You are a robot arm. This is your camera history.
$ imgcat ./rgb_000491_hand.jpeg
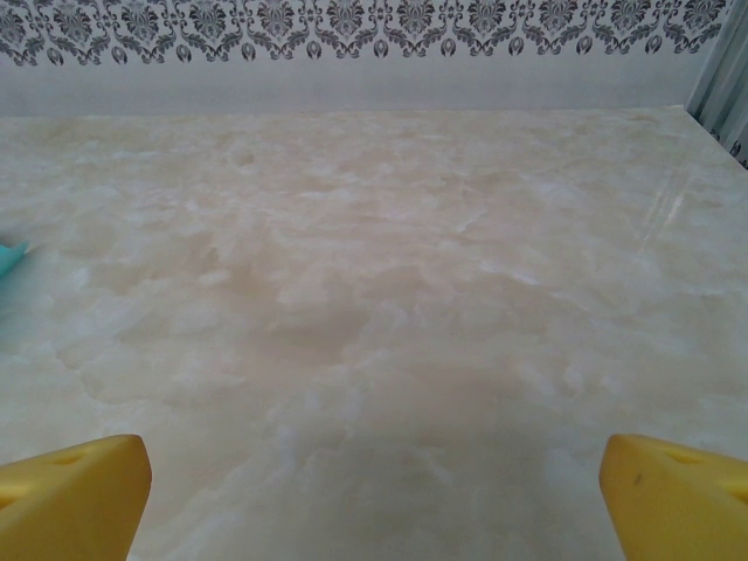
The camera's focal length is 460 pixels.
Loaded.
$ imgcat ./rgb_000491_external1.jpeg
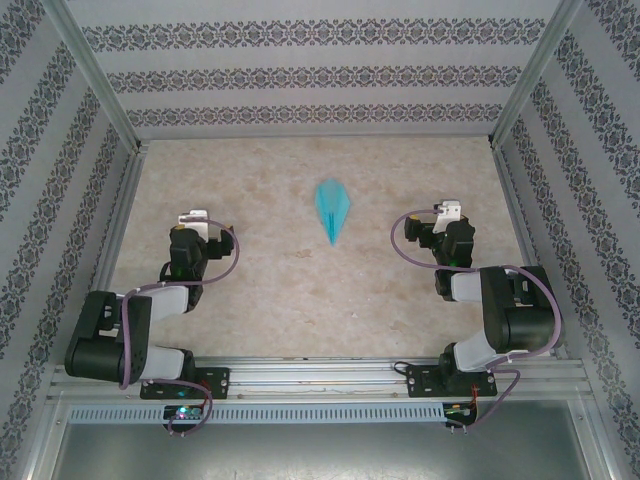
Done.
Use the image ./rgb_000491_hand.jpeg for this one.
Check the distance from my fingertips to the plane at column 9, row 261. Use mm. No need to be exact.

281

